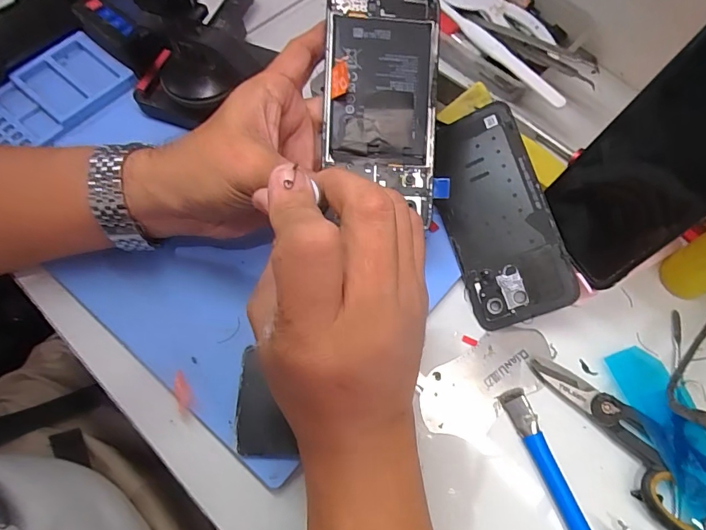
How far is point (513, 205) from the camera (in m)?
0.320
